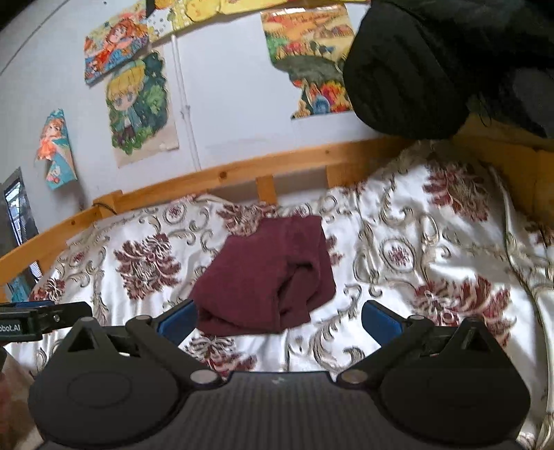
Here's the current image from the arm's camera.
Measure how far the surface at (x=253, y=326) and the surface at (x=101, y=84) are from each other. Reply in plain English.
From the surface at (x=253, y=326) to the surface at (x=101, y=84) it is 95.7 cm.

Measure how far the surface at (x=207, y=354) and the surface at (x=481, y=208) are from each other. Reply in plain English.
From the surface at (x=207, y=354) to the surface at (x=481, y=208) it is 53.0 cm.

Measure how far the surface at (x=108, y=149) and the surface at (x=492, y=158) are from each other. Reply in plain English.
From the surface at (x=108, y=149) to the surface at (x=492, y=158) it is 113.0 cm.

